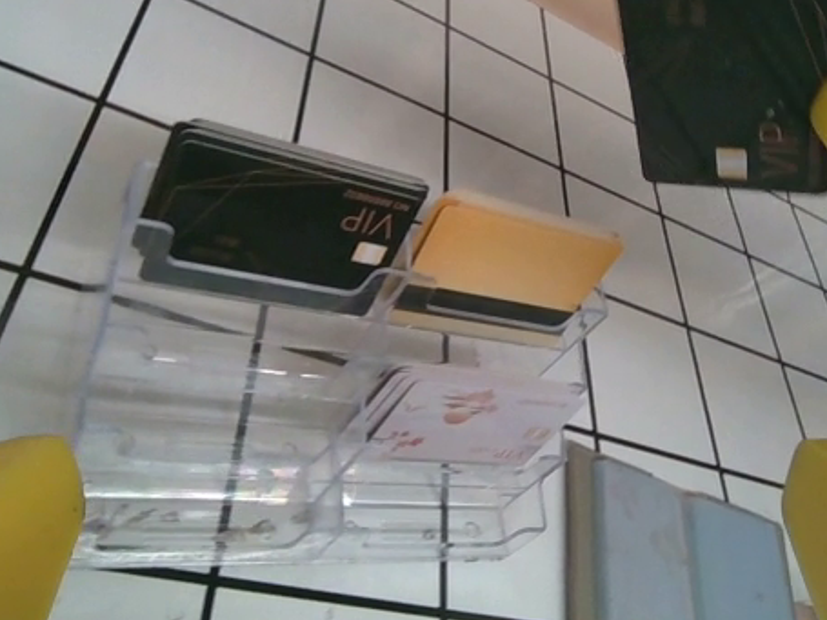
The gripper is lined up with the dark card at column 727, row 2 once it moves 7.4 cm right and 4.0 cm up.
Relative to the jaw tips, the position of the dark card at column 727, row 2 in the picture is higher.
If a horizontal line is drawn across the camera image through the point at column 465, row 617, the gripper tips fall above it.
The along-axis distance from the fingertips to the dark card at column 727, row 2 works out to 11.5 cm.
